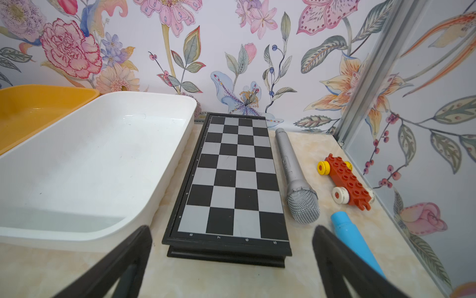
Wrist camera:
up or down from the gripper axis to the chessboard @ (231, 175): Down.
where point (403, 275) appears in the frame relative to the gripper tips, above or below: Below.
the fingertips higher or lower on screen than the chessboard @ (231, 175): Lower.
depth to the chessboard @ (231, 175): 291 millimeters.
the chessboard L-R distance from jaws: 4 millimeters to the left.
